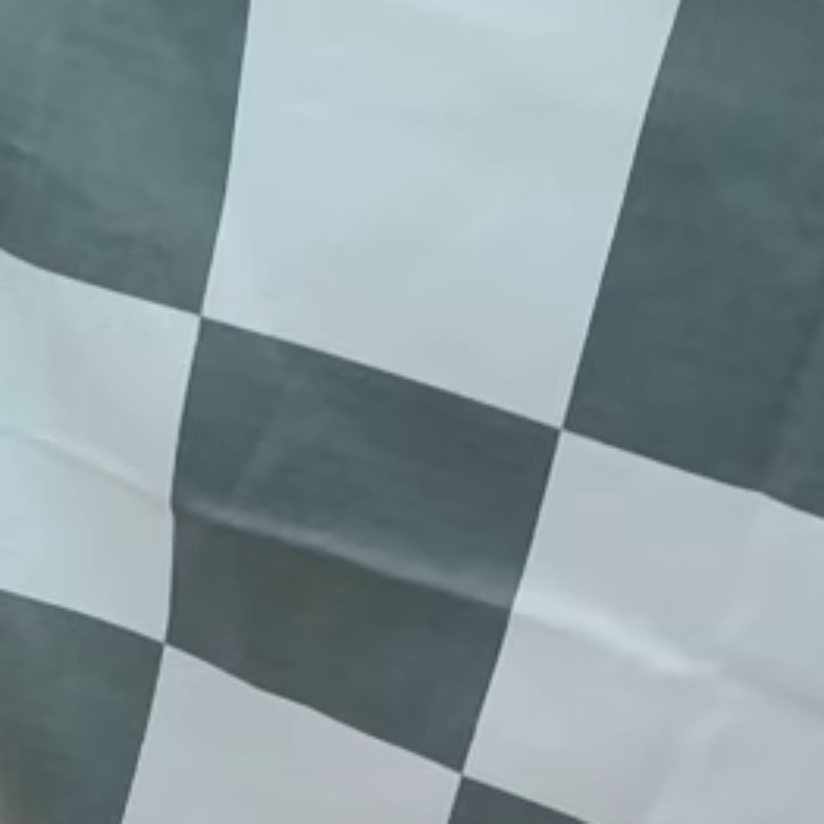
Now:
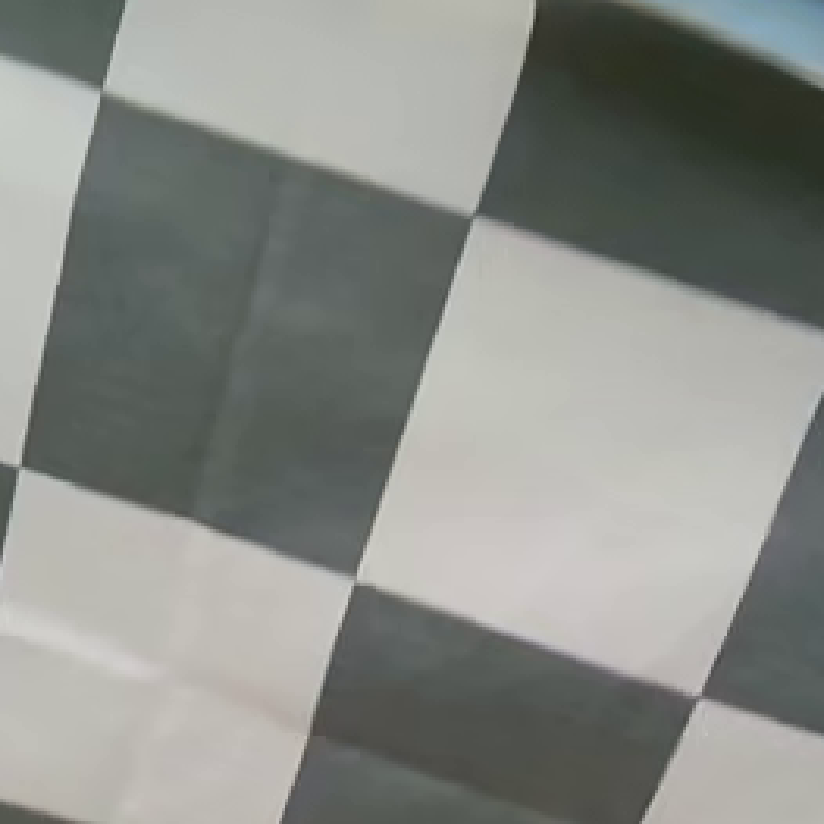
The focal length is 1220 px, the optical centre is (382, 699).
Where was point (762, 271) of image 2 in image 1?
out of view
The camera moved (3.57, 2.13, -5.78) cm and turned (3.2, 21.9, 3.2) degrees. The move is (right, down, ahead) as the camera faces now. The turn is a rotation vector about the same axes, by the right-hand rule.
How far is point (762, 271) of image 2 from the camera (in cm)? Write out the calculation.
Match in image 1: out of view, so can't triangulate
Depth ≈ 40.3 cm
